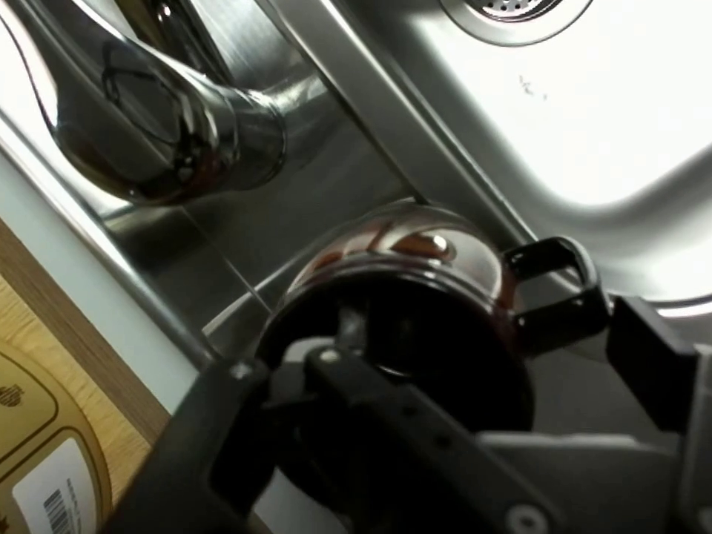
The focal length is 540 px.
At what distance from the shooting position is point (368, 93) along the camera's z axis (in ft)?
0.74

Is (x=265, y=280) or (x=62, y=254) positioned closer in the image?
(x=62, y=254)

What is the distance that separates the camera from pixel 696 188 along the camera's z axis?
0.37 m

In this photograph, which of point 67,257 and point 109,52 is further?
point 67,257

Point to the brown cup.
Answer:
[417,272]

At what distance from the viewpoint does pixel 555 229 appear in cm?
38.5

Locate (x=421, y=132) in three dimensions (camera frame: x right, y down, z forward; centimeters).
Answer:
(2.8, -5.7, 22.9)

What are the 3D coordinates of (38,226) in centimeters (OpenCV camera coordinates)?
(-16.8, -2.1, 29.5)

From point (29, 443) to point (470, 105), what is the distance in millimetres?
327

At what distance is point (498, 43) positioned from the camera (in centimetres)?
36.7

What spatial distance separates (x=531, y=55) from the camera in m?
0.37

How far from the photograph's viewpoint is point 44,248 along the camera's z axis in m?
0.30

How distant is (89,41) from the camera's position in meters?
0.17

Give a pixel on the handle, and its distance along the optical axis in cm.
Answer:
(563,318), 17.3 cm

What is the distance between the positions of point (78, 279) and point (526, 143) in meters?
0.29

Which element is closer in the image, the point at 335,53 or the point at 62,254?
the point at 335,53

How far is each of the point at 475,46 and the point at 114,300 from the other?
280 mm

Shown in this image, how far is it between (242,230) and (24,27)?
0.769 feet

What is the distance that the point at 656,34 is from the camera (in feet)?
1.16
